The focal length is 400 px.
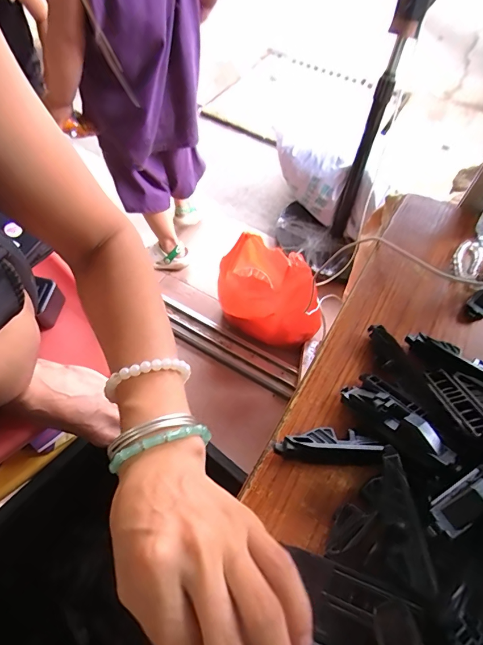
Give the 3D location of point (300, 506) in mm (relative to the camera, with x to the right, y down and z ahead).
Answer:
(36, 113, 243)

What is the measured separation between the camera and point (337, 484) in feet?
0.82

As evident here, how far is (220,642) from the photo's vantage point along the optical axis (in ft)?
0.54

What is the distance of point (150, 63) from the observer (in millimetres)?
713

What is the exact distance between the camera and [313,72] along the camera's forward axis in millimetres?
1864

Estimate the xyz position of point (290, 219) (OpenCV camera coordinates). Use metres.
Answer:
(0.152, -0.322, 1.241)

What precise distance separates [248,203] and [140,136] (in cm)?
58.3

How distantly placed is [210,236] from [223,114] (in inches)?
45.63

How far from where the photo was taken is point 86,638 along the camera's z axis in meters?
0.57

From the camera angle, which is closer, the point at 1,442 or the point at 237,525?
the point at 237,525

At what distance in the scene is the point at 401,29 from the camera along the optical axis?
93.5 centimetres

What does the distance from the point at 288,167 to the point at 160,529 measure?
110.5 centimetres

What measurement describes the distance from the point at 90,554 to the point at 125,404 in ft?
1.63

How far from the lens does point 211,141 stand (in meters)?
1.54

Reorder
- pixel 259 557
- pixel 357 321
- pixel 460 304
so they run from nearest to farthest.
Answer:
pixel 259 557 → pixel 357 321 → pixel 460 304

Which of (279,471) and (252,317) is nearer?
(279,471)

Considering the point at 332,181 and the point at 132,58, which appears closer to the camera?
the point at 132,58

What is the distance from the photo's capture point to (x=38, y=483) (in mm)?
637

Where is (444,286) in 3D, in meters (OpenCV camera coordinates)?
(0.185, -0.033, 0.361)

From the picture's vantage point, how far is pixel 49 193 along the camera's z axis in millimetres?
276

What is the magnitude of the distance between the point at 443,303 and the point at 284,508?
23.8 cm

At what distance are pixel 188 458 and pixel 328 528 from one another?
9.3 centimetres

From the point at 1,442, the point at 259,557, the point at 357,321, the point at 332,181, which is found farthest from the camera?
the point at 332,181
